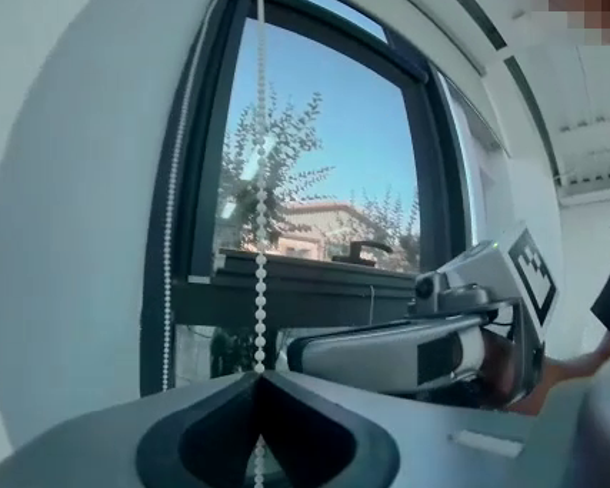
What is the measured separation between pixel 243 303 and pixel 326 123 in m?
0.46

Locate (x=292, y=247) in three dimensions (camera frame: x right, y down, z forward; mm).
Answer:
(-23, 6, 405)

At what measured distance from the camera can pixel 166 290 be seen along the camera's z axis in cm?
22.1

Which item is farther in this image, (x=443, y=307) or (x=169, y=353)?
(x=169, y=353)

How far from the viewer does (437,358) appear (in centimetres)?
8.7

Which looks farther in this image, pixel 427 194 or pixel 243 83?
pixel 427 194

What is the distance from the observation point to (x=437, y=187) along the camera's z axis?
2.173ft

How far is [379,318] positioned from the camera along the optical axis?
0.44m

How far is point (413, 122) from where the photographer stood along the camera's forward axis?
73.0 centimetres

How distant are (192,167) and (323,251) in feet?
0.94

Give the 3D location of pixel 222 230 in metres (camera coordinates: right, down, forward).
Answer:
(-0.126, -0.023, 0.315)

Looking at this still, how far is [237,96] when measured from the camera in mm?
378

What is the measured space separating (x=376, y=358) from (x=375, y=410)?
2.8 centimetres

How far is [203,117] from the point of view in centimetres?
31.1

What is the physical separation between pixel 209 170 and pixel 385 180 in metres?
0.47

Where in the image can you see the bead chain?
(262, 196)

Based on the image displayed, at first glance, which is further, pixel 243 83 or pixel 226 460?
pixel 243 83

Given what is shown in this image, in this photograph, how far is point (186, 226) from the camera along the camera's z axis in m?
0.28
